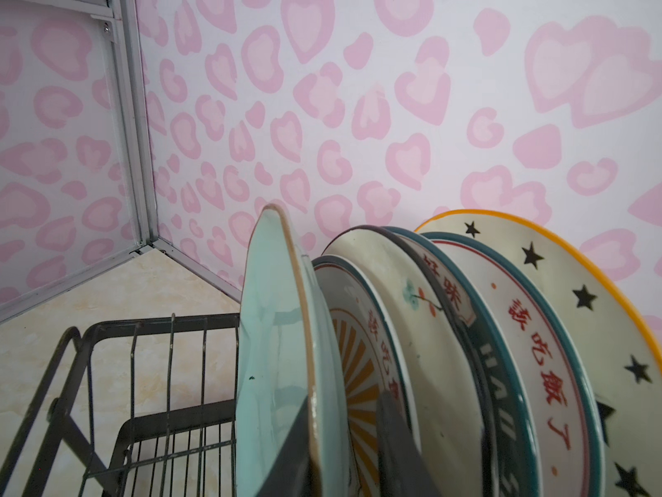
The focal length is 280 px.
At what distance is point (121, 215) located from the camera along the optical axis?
1.978 feet

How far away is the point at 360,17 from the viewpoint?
0.32 meters

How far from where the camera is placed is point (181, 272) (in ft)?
1.93

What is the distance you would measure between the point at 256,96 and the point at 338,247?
322 mm

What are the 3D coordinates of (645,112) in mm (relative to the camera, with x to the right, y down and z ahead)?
(293, -119, 242)

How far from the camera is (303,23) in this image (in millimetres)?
345

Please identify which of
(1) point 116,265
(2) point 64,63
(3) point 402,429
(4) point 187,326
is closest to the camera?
(3) point 402,429

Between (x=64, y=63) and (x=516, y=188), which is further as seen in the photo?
(x=64, y=63)

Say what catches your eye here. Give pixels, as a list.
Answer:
- pale blue-green plate (278, 343)

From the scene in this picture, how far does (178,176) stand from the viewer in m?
0.55

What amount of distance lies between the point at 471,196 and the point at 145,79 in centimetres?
54.9

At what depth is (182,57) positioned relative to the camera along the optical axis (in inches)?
17.27

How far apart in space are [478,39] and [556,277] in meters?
0.26

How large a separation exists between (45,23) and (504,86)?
1.907 ft

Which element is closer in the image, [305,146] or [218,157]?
[305,146]

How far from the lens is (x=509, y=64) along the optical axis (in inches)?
10.75

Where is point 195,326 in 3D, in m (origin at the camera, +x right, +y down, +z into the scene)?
(-0.115, 0.062, 0.244)

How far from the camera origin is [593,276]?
0.390ft
